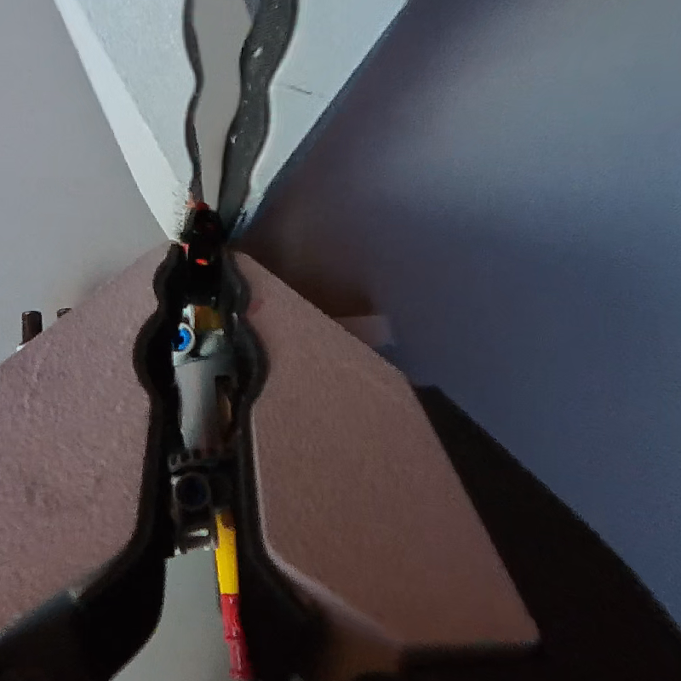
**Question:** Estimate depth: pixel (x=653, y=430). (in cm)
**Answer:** That's 20.2cm.

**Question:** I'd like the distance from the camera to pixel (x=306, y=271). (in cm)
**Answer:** Somewhere near 18.2cm.

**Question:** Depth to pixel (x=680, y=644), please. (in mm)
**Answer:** 73mm.

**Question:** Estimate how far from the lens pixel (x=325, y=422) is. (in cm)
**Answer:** Maybe 9.1cm.

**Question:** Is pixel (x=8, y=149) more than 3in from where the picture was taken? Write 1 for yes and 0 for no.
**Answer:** 1

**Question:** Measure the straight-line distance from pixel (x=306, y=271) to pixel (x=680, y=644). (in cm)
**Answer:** Estimated: 12.6cm.

